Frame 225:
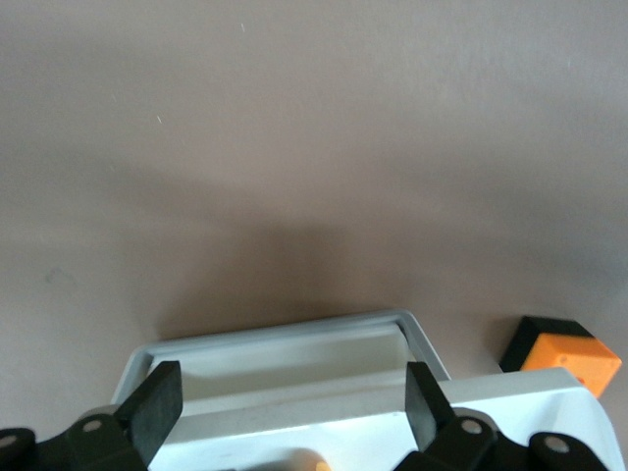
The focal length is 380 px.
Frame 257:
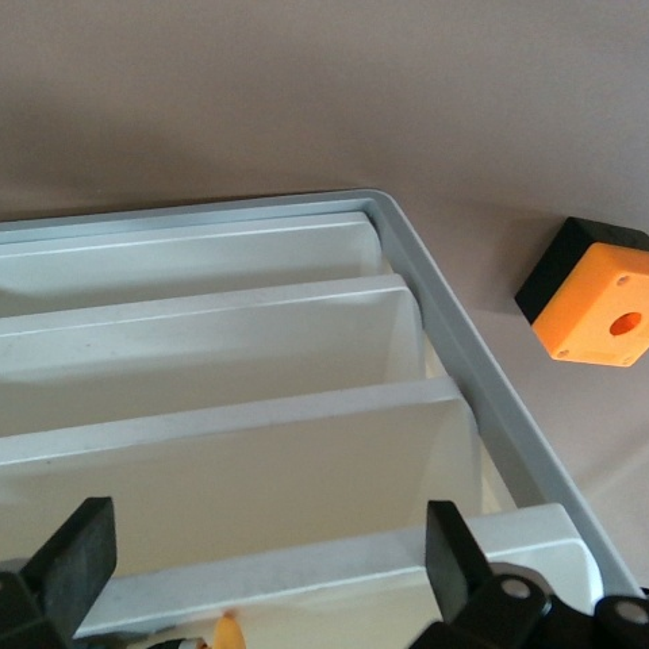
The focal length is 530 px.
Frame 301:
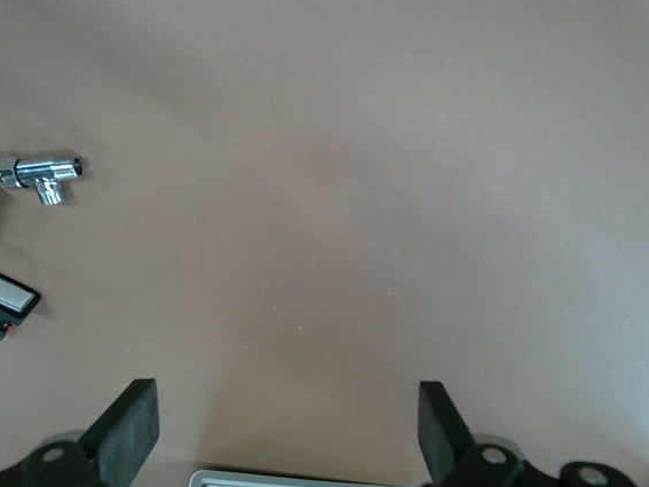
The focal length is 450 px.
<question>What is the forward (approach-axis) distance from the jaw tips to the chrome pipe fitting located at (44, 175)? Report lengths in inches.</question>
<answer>7.8 in</answer>
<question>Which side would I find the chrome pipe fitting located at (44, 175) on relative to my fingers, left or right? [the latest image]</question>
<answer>Left</answer>
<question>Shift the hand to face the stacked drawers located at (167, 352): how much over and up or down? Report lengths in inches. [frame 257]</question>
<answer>Left by 2.3 in, then up by 1.7 in</answer>
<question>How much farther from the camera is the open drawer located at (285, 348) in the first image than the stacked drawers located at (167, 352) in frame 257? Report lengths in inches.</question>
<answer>4.8 in</answer>
